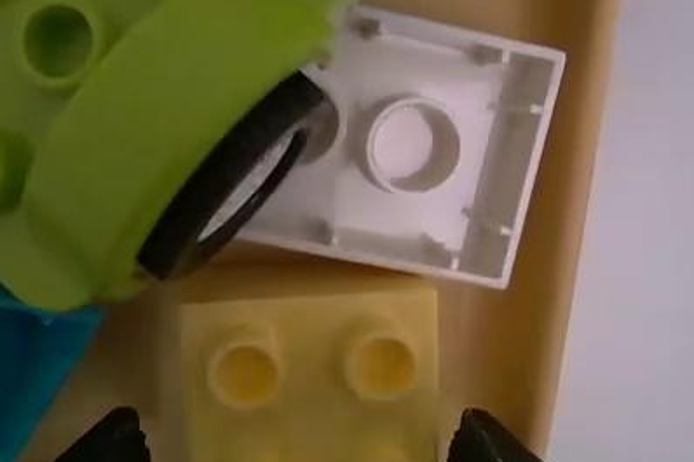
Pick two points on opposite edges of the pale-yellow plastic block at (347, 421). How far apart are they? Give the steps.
Real span ≈ 3.1 cm
Endpoints: (188, 429), (436, 418)
Span in the image = √((436 − 188)² + (429 − 418)²) = 248 px
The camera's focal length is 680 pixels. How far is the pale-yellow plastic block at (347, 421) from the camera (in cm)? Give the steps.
Distance = focal length × real span ÷ span in the image = 680 × 3.1 ÷ 248 = 8.5 cm
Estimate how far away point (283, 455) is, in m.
0.084
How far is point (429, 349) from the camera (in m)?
0.084
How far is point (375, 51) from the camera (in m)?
0.089
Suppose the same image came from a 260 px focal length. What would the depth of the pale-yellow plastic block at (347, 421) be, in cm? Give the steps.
Distance = focal length × real span ÷ span in the image = 260 × 3.1 ÷ 248 = 3.2 cm
